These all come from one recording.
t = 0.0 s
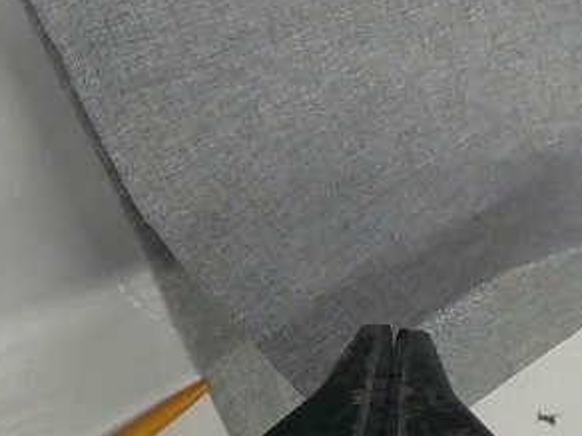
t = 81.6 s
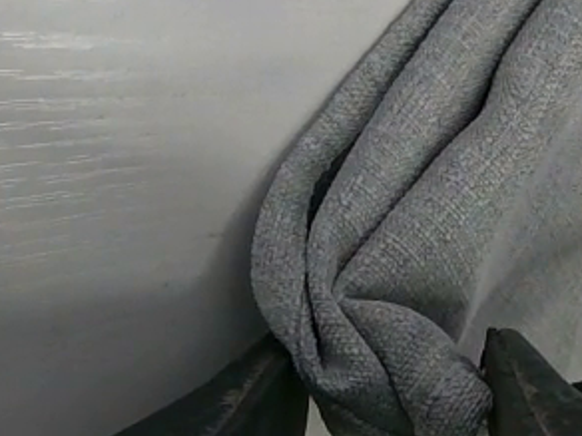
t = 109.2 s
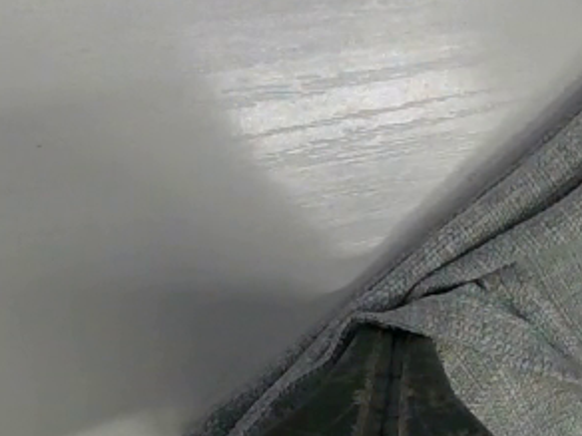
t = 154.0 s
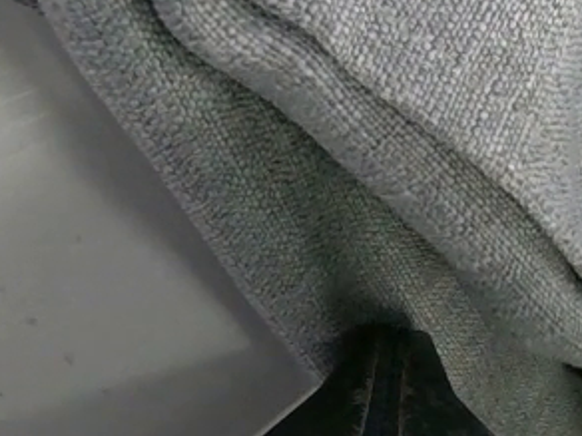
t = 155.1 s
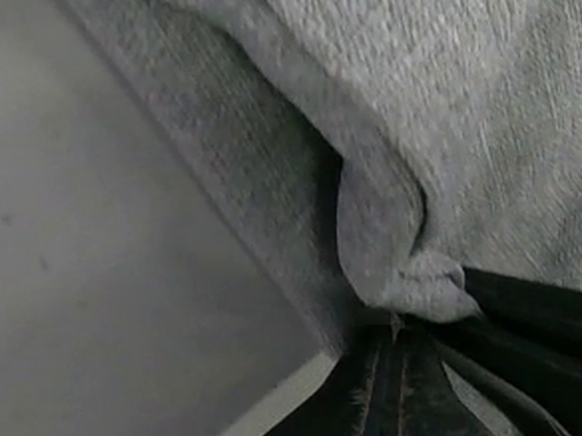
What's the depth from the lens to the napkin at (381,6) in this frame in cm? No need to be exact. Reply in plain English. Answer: The depth is 11 cm.
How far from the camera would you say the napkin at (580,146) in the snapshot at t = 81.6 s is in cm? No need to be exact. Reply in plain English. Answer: The napkin at (580,146) in the snapshot at t = 81.6 s sits about 19 cm away.
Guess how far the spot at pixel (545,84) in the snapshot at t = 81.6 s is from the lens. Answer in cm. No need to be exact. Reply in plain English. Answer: 15 cm, roughly.
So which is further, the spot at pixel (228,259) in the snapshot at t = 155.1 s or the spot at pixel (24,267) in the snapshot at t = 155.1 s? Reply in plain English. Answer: The spot at pixel (228,259) in the snapshot at t = 155.1 s is further.
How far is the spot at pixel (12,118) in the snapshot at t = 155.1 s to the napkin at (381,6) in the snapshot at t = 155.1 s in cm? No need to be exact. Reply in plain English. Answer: Straight line: 5 cm.
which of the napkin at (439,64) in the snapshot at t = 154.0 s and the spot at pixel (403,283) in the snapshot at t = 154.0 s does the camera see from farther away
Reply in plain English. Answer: The spot at pixel (403,283) in the snapshot at t = 154.0 s is the more distant one.
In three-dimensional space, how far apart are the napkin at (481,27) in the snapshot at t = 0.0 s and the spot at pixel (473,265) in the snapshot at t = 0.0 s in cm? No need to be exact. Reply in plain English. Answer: 8 cm
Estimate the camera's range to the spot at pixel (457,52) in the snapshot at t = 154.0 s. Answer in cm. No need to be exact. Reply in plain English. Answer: About 11 cm.
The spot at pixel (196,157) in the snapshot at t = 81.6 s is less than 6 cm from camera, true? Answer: No
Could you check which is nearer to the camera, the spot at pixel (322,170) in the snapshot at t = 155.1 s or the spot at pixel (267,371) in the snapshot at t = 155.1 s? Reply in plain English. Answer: The spot at pixel (322,170) in the snapshot at t = 155.1 s is closer.
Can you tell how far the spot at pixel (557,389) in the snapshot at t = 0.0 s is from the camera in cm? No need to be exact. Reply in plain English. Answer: I'd estimate 31 cm.
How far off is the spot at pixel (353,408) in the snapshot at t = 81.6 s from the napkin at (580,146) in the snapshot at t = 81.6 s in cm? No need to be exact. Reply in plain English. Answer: Estimated: 10 cm.
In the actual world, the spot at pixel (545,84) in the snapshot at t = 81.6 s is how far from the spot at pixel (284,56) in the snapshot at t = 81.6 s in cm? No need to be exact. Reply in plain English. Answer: Somewhere around 5 cm.
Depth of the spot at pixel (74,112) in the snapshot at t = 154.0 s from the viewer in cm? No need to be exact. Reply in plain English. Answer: The spot at pixel (74,112) in the snapshot at t = 154.0 s sits about 11 cm away.
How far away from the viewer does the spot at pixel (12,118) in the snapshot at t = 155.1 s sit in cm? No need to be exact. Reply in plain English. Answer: Depth: 10 cm.
